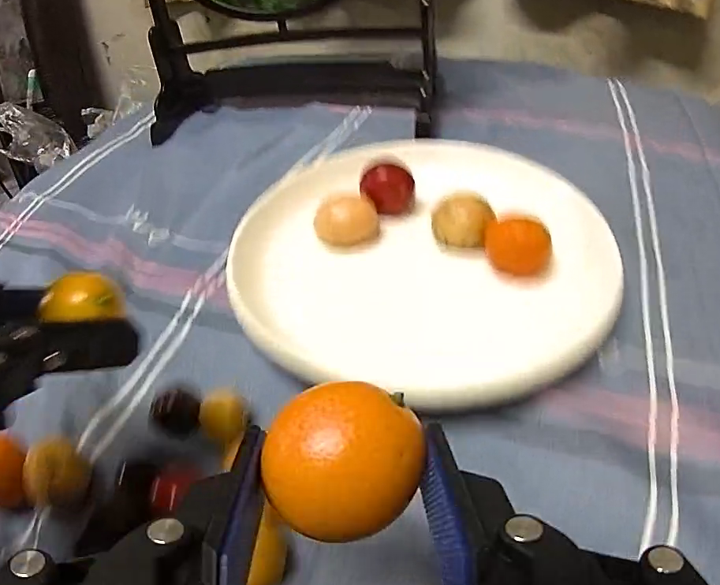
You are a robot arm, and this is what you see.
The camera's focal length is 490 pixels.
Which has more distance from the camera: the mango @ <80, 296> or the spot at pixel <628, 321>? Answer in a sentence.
For the spot at pixel <628, 321> versus the mango @ <80, 296>, the deeper object is the spot at pixel <628, 321>.

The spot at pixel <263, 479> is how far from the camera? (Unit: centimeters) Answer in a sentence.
The z-distance from the camera to the spot at pixel <263, 479> is 10.4 centimeters.

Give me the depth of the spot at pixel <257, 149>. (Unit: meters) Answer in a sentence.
Along the camera's viewing axis, the spot at pixel <257, 149> is 0.483 meters out.

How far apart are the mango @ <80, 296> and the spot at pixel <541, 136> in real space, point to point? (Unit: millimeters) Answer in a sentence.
The direct distance between the mango @ <80, 296> and the spot at pixel <541, 136> works out to 434 millimeters.

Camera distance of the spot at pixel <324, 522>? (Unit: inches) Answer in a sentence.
The spot at pixel <324, 522> has a depth from the camera of 3.7 inches.

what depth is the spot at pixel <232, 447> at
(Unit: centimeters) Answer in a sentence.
The spot at pixel <232, 447> has a depth from the camera of 23.8 centimeters.

